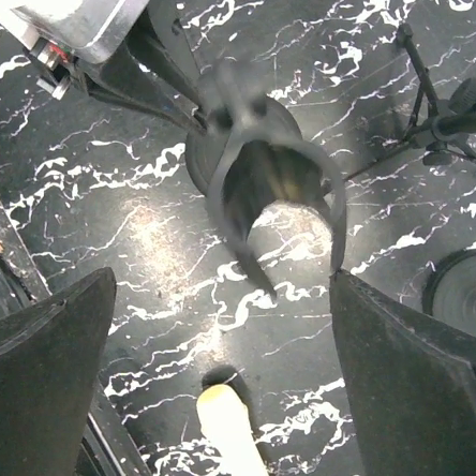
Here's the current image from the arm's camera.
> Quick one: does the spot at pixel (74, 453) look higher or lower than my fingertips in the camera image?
Lower
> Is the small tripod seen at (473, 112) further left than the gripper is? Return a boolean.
False
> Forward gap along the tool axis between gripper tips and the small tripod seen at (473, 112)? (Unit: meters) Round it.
0.14
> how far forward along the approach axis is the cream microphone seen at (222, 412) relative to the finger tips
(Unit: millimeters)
43
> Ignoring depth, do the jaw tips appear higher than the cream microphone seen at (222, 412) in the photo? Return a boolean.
True
